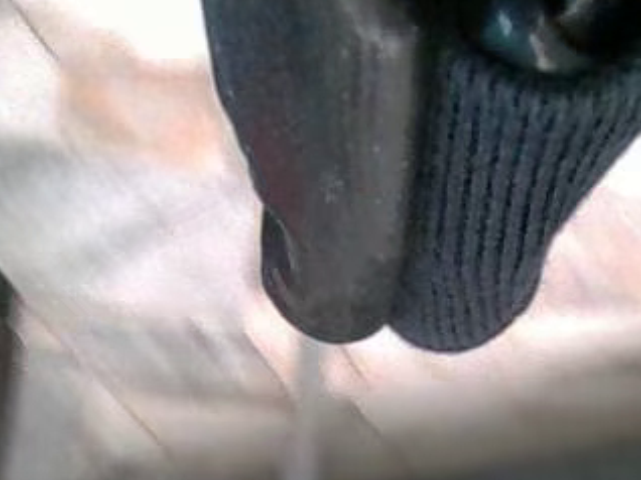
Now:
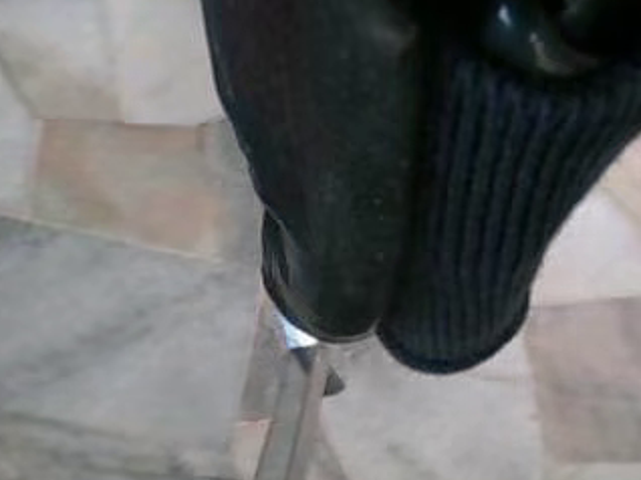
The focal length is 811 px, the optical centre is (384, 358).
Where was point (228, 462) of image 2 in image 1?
[239, 330]
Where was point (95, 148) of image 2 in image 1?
[112, 85]
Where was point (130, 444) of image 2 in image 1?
[156, 318]
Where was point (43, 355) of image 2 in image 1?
[78, 253]
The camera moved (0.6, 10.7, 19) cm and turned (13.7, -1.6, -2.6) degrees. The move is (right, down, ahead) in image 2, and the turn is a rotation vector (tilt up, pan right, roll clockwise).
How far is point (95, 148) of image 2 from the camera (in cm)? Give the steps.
Same point in image 1: (112, 85)
Lens distortion: small
Corrected for the turn = (112, 85) rotated by (-13.7, 1.6, 2.6) degrees = (158, 279)
Shift in y = 279 - 148 = 131 px
Pixels from centre = 279 - 358 = -79 px
Depth = (focal length * move down - pixels from centre * move ahead) / shift = (811 * 10.7 - (-79) * 19) / 131 = (8677.7 - (-1501)) / 131 = 10178.7 / 131 = 77.7 cm
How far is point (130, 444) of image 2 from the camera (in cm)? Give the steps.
Same point in image 1: (156, 318)
Lens distortion: small
Corrected for the turn = (156, 318) rotated by (-13.7, 1.6, 2.6) degrees = (175, 503)
Shift in y = 503 - 444 = 59 px
Pixels from centre = 503 - 358 = 145 px
Depth = (focal length * move down - pixels from centre * move ahead) / shift = (811 * 10.7 - 145 * 19) / 59 = (8677.7 - 2755) / 59 = 5922.7 / 59 = 100.4 cm
